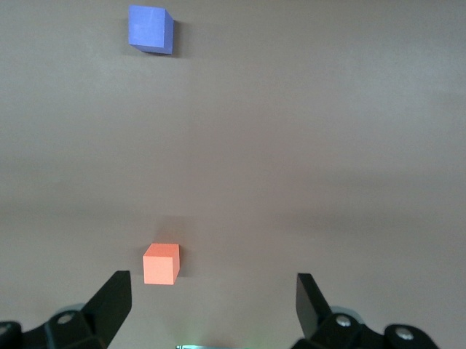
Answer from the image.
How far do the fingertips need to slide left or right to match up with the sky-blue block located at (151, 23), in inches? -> left 4.9
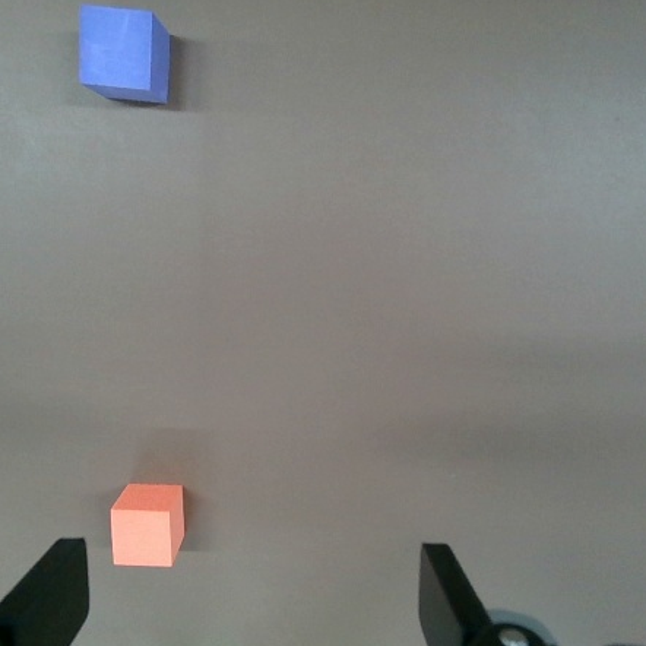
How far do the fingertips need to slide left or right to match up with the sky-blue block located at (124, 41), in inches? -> left 5.0
